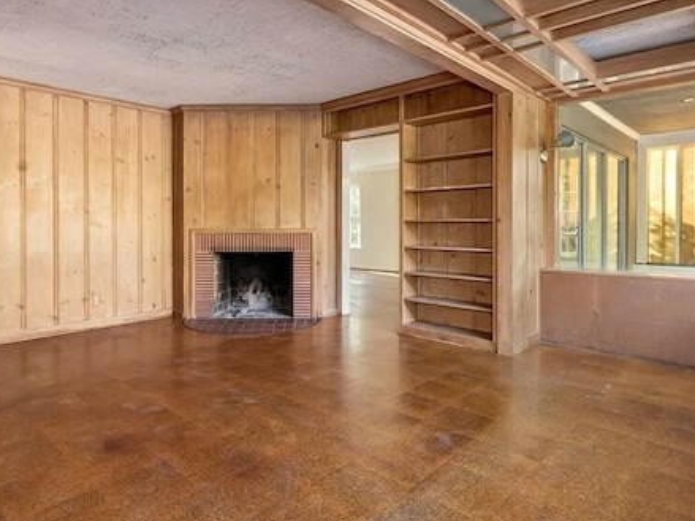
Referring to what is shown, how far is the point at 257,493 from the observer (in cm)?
195

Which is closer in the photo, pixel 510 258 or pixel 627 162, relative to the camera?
pixel 510 258

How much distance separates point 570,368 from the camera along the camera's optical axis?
3800mm

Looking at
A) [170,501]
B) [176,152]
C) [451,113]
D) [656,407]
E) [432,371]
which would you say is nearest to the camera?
[170,501]

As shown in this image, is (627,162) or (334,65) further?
(627,162)

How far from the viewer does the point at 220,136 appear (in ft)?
17.2

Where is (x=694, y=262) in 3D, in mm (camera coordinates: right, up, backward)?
(3368, 1, -4880)

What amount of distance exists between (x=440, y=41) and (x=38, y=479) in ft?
10.6

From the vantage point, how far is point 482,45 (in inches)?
124

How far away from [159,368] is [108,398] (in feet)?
2.08

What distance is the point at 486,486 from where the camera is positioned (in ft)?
6.81

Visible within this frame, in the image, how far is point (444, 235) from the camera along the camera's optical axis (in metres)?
4.72

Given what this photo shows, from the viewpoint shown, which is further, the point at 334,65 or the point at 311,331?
the point at 311,331

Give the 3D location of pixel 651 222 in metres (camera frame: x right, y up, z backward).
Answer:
(3.54, 0.46, -5.78)

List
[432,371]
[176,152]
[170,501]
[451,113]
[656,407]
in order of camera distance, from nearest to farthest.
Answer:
[170,501]
[656,407]
[432,371]
[451,113]
[176,152]

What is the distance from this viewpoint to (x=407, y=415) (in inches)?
110

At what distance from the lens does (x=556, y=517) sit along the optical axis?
6.22 feet

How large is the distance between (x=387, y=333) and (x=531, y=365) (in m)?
1.43

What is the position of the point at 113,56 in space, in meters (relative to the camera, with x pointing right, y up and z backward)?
(-1.87, 1.63, -3.51)

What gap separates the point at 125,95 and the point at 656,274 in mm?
5232

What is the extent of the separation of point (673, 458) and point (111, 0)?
12.6 feet

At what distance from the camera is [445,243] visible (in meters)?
4.70

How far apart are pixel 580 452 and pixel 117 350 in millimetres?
3520
